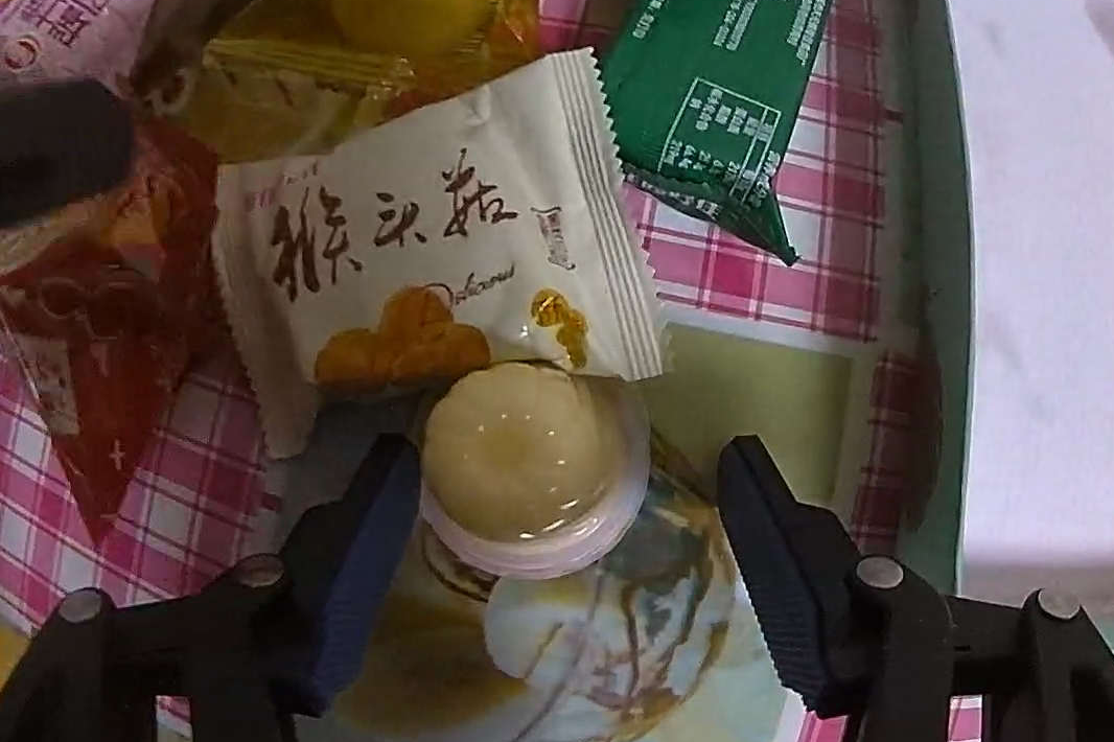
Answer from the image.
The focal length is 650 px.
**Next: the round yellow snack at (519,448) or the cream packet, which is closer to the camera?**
the round yellow snack

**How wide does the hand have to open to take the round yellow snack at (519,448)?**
about 2.9 cm

